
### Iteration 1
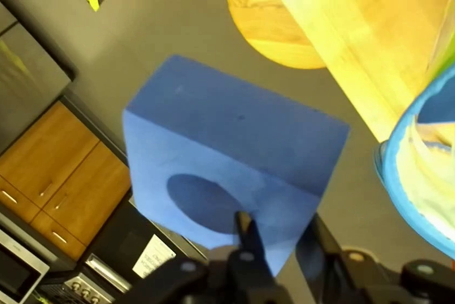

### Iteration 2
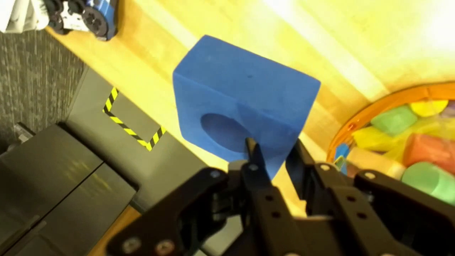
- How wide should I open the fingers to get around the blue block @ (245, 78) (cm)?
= 8
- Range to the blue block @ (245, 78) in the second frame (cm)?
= 15
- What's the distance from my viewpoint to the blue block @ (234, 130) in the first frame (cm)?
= 15
